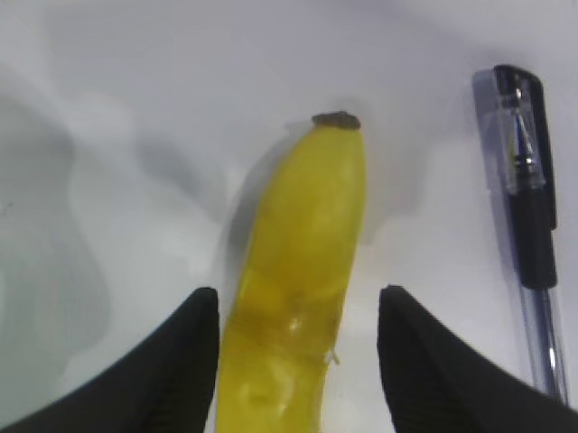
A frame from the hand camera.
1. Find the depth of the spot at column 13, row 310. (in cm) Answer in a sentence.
The distance from the camera to the spot at column 13, row 310 is 18.4 centimetres.
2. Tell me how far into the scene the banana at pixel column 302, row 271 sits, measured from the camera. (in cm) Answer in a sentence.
From where the picture was taken, the banana at pixel column 302, row 271 is about 12.5 centimetres away.
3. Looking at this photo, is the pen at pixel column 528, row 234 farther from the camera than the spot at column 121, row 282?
No
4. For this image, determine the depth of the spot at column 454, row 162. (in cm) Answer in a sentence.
The camera is separated from the spot at column 454, row 162 by 14.2 centimetres.
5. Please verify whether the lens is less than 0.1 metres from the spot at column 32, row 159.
No
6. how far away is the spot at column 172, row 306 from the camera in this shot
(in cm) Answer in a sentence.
The spot at column 172, row 306 has a depth from the camera of 17.2 centimetres.
